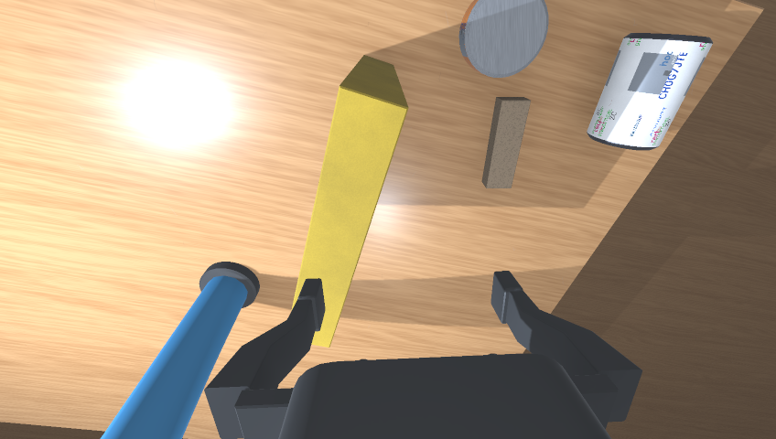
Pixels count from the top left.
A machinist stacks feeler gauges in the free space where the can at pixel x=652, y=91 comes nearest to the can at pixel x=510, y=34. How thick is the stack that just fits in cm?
Roughly 8.5 cm
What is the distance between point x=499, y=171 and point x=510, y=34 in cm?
Roughly 15.5 cm
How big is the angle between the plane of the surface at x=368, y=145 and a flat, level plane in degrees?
Roughly 0°
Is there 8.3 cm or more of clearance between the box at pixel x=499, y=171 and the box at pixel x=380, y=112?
Yes
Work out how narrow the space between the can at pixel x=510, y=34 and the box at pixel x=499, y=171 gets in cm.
Roughly 2.5 cm
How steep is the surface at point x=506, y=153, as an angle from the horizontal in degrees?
Roughly 0°
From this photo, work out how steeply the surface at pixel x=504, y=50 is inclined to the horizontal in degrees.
Roughly 0°
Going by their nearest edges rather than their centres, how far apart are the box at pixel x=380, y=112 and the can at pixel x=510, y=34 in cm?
Roughly 7.6 cm
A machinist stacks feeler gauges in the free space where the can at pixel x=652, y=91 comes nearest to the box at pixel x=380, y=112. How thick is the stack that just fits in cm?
Roughly 23.9 cm
